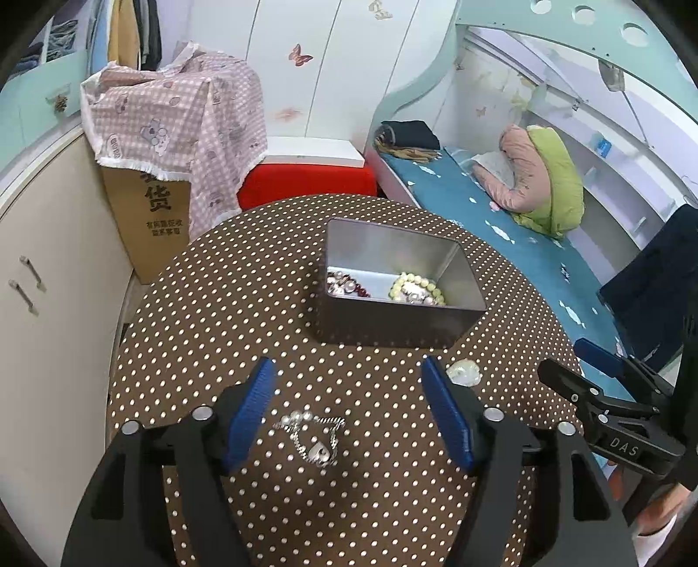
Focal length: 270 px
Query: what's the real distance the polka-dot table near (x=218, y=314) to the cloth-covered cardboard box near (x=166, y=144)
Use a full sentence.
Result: The real-world distance between the polka-dot table near (x=218, y=314) and the cloth-covered cardboard box near (x=166, y=144) is approximately 26.8 inches.
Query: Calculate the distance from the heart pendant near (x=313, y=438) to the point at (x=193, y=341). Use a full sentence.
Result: The point at (x=193, y=341) lies at a distance from the heart pendant near (x=313, y=438) of about 5.3 inches.
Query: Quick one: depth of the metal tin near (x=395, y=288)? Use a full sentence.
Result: The metal tin near (x=395, y=288) is at a depth of 11.6 inches.
